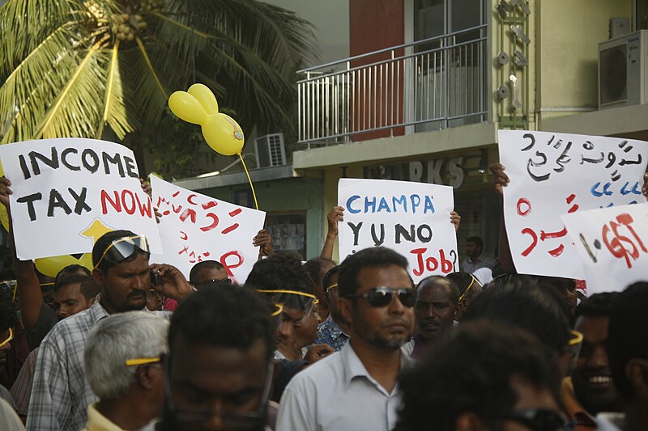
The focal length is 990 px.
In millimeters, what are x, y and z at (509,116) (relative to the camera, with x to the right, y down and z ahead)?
(2326, -1252, 12438)

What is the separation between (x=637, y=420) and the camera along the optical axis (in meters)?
2.70

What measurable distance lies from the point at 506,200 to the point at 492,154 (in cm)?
675

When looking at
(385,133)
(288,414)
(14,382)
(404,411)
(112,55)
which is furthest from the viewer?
(112,55)

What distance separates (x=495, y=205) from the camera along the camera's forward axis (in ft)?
46.9

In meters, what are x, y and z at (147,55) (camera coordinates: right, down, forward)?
(-3.43, -3.12, 19.28)

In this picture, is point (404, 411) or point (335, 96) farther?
point (335, 96)

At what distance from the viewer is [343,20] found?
779 inches

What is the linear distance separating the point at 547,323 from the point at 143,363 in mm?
1363

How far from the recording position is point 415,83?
48.1ft

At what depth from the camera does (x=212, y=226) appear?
7.76m

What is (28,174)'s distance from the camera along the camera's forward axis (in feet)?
20.6

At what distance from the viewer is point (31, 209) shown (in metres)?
6.21

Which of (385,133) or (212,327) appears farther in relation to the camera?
(385,133)

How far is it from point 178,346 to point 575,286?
476 centimetres

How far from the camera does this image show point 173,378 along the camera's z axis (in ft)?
8.22

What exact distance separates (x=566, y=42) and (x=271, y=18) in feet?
27.5

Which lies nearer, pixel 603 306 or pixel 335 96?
pixel 603 306

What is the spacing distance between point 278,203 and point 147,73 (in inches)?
147

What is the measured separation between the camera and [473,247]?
42.1 feet

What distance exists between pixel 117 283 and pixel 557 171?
3.25 metres

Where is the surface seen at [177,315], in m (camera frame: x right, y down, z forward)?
(-0.39, 0.27, 2.63)

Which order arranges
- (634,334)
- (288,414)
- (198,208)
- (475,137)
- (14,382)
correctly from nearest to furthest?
(634,334) → (288,414) → (14,382) → (198,208) → (475,137)
